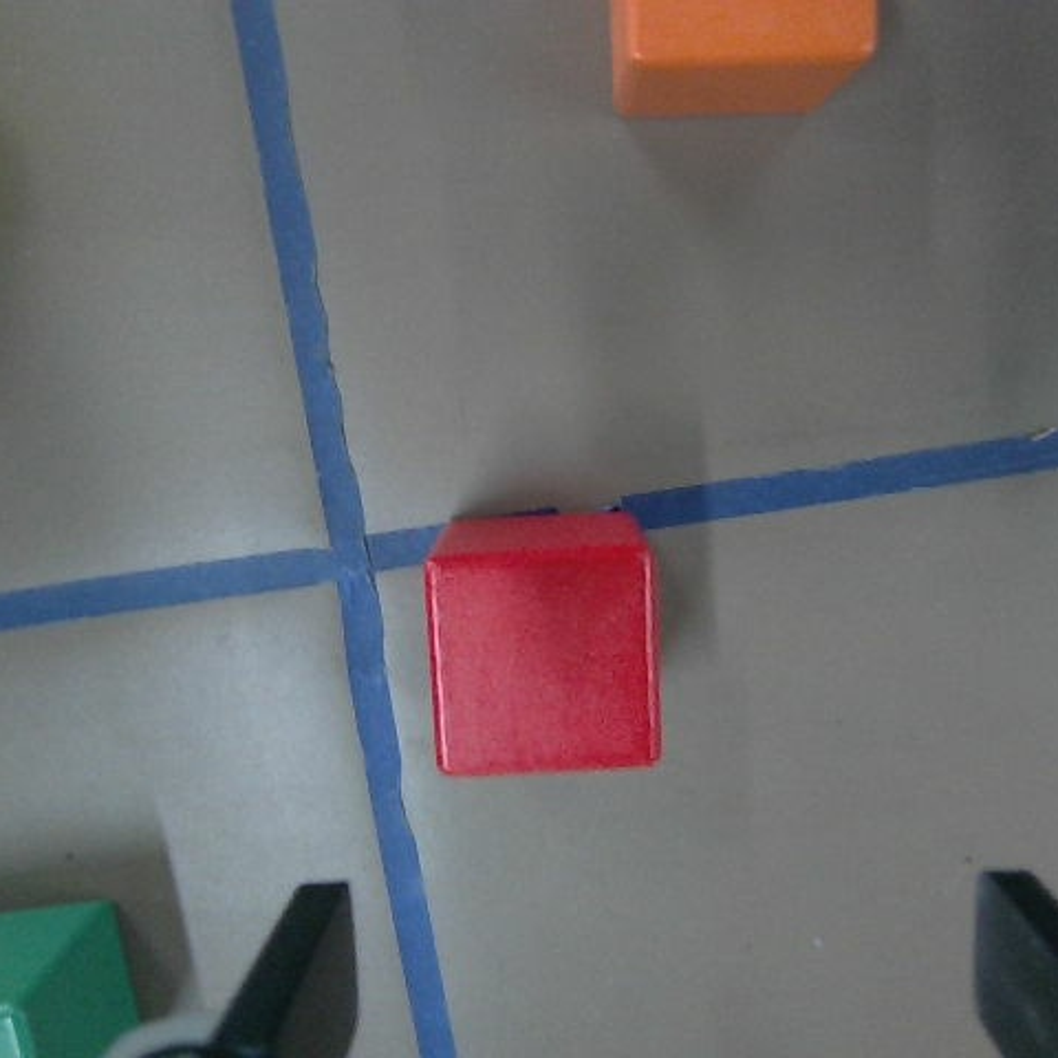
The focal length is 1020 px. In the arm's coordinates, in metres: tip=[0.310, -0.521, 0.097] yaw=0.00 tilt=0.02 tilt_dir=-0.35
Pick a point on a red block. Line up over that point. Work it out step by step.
Red block: pixel (541, 605)
Where the gripper would land: (632, 770)
Offset right in the image ≈ -0.019 m
Offset up in the image ≈ 0.038 m
Image right, in the arm's axes = (cos(yaw), sin(yaw)) = (cos(0.00), sin(0.00)) = (1.000, 0.000)
Image up, in the arm's axes = (-sin(yaw), cos(yaw)) = (0.000, 1.000)
Move = offset right × image right + offset up × image up = -0.019 × (1.000, 0.000) + 0.038 × (0.000, 1.000) = (-0.019, 0.038) m
Goal = tip + move = (0.310, -0.521) + (-0.019, 0.038) = (0.291, -0.483) m
Distance to move = √((-0.019)² + 0.038²) = 0.042 m
Lined up before moving (within 0.02 m)? 0.042 ≥ 0.02, so no
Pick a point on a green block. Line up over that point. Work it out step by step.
Green block: pixel (27, 981)
Where the gripper would land: (632, 770)
Offset right in the image ≈ -0.141 m
Offset up in the image ≈ -0.051 m
Image right, in the arm's axes = (cos(yaw), sin(yaw)) = (cos(0.00), sin(0.00)) = (1.000, 0.000)
Image up, in the arm's axes = (-sin(yaw), cos(yaw)) = (0.000, 1.000)
Move = offset right × image right + offset up × image up = -0.141 × (1.000, 0.000) + (-0.051) × (0.000, 1.000) = (-0.141, -0.051) m
Goal = tip + move = (0.310, -0.521) + (-0.141, -0.051) = (0.169, -0.572) m
Distance to move = √((-0.141)² + (-0.051)²) = 0.150 m
Lined up before moving (within 0.02 m)? 0.150 ≥ 0.02, so no
